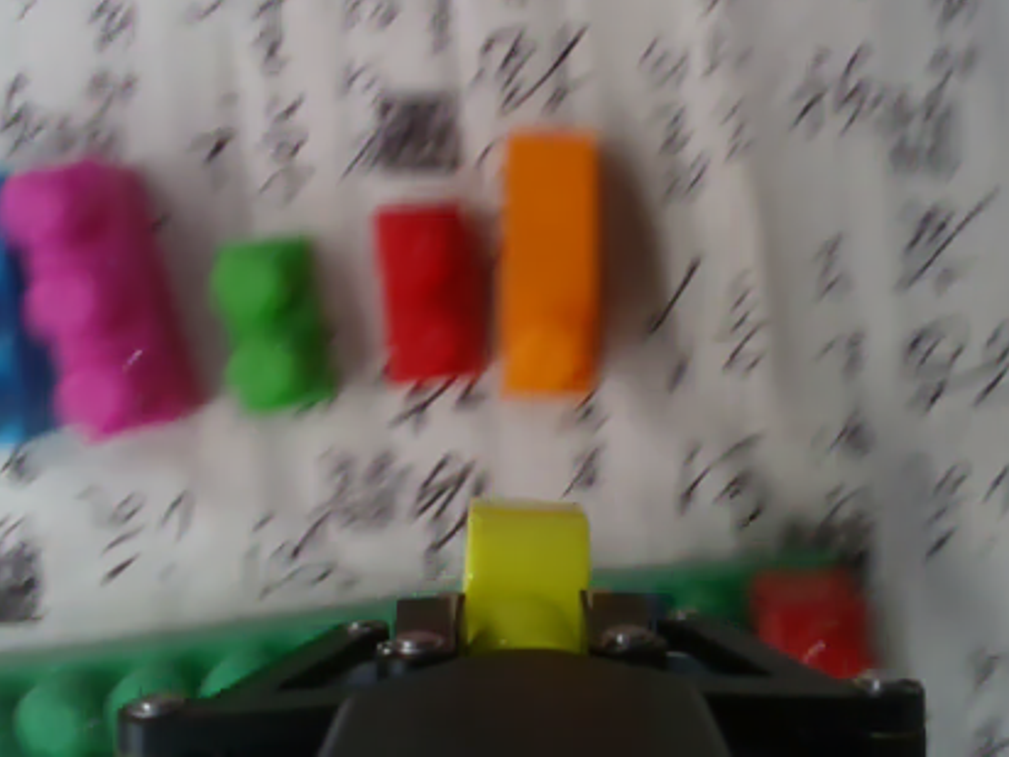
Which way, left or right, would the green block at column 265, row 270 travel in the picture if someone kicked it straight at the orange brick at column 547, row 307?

right

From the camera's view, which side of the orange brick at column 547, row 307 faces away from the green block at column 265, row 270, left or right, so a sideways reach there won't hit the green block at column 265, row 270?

right

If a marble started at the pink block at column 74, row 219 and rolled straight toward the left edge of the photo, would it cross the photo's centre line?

no

